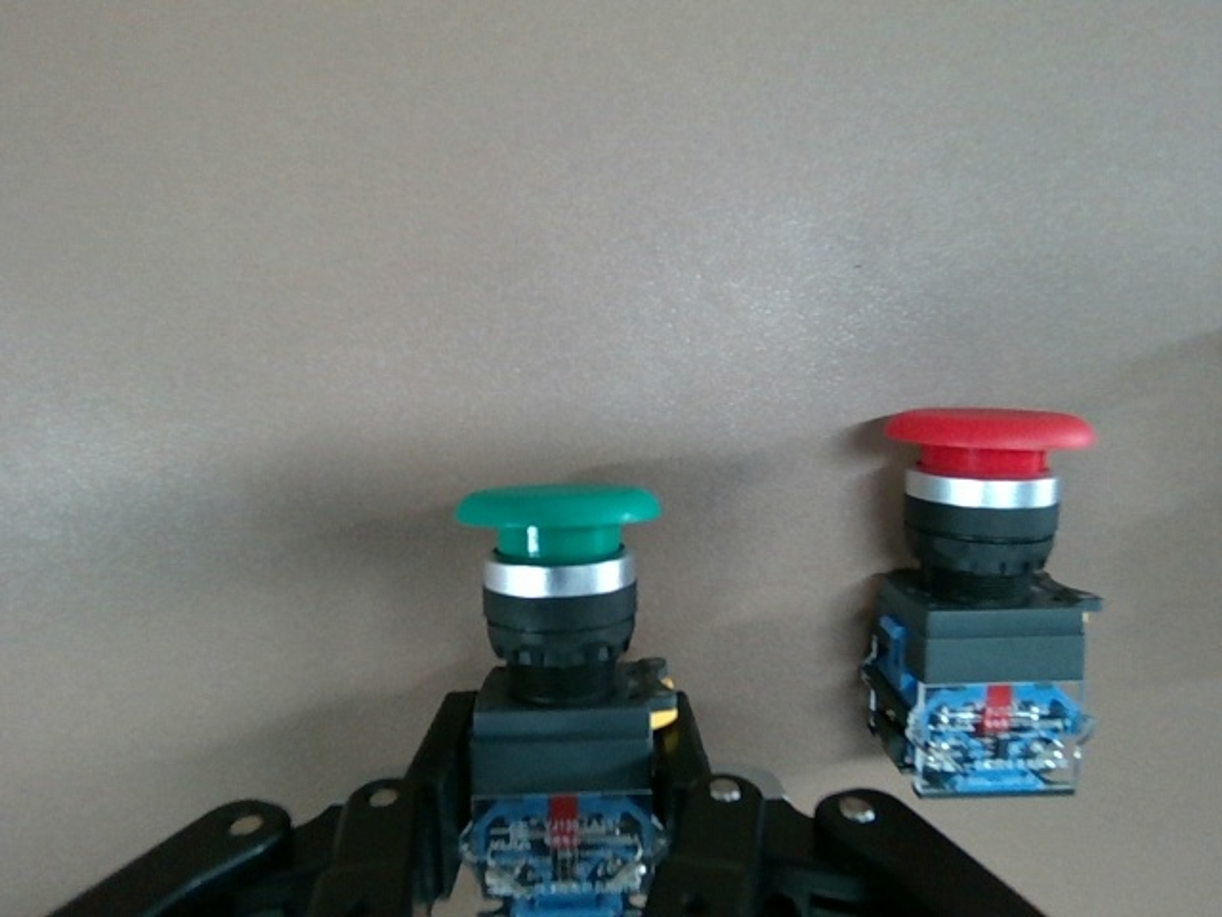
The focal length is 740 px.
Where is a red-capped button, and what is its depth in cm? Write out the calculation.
Position in the image: (986, 444)
Edges: (917, 444), (1091, 444)
Apparent size = 1091 - 917 = 174 px
Actual size ≈ 3.2 cm
Depth = focal length * actual size / apparent size = 740 * 3.2 / 174 = 13.6 cm
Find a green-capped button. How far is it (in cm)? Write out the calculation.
Position in the image: (548, 524)
Edges: (558, 486), (558, 564)
Apparent size = 564 - 486 = 78 px
Actual size ≈ 1.4 cm
Depth = focal length * actual size / apparent size = 740 * 1.4 / 78 = 13.3 cm
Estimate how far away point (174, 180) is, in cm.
16.0
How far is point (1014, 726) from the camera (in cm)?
14.5
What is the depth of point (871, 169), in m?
0.163
